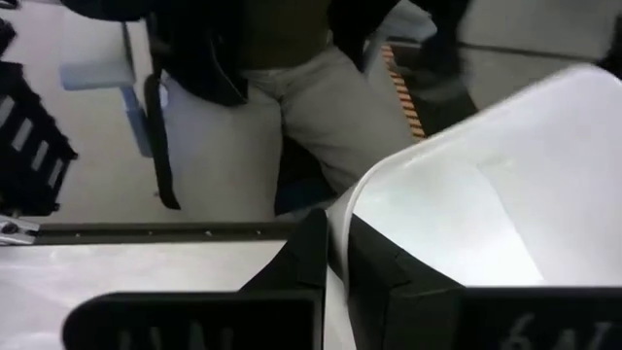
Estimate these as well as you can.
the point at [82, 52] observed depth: 0.390 m
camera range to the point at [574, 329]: 0.038 m
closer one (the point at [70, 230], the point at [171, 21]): the point at [70, 230]
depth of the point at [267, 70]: 0.565 m
